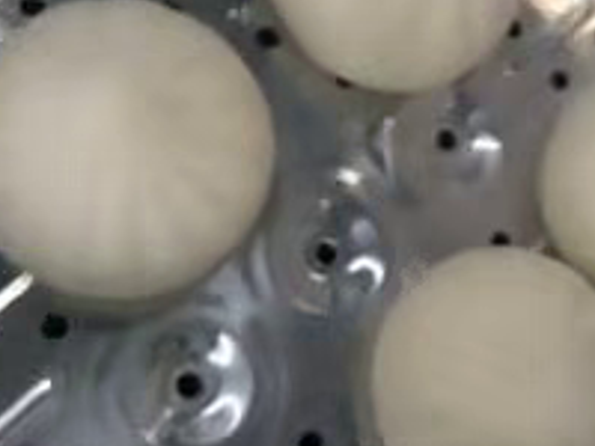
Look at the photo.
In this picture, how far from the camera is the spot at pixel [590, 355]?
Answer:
about 23.3 centimeters
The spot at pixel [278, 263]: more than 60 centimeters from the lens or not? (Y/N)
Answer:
N
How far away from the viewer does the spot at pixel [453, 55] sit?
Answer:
about 28.0 centimeters
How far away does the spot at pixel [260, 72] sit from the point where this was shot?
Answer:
about 29.8 centimeters
